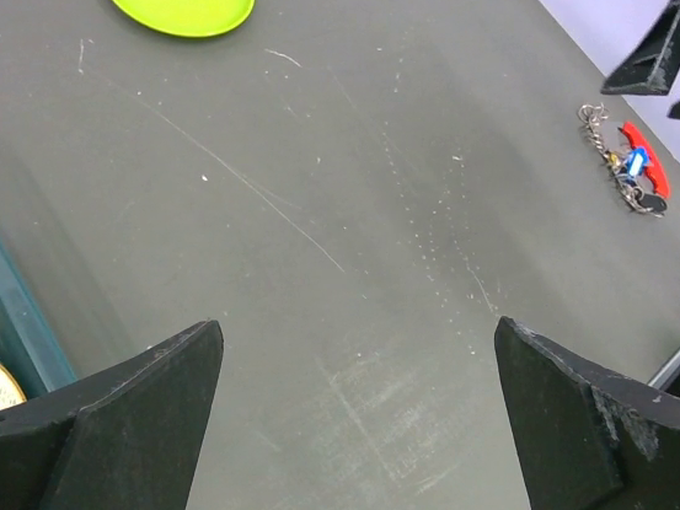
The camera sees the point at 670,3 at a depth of 0.347 meters.
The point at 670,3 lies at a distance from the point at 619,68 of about 0.057 meters.
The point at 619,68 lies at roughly 0.395 meters from the camera.
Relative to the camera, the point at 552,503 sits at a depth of 0.103 meters.
